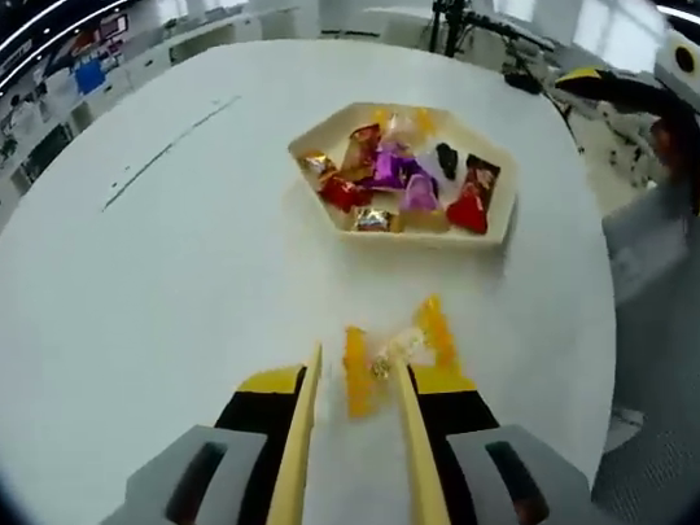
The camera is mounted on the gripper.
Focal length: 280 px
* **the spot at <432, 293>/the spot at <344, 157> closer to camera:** spot at <432, 293>
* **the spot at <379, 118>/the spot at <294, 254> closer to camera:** spot at <294, 254>
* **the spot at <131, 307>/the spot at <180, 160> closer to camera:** spot at <131, 307>
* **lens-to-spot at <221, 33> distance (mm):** 1797
